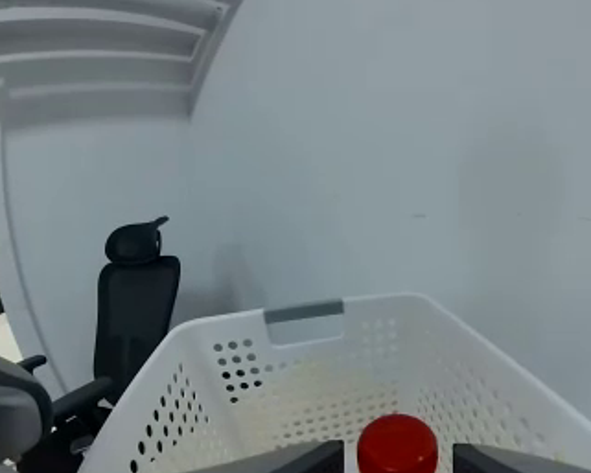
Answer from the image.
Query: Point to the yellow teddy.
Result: Can't see any yellow teddy.
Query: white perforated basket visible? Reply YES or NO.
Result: YES.
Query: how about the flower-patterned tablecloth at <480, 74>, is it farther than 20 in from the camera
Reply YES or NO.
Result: No flower-patterned tablecloth in this image.
